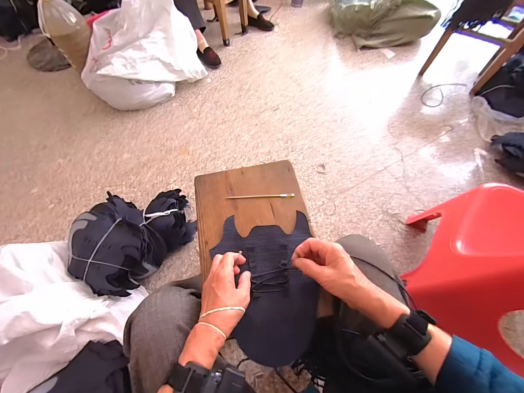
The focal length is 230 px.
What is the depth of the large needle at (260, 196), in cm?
49.6
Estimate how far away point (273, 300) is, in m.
0.394
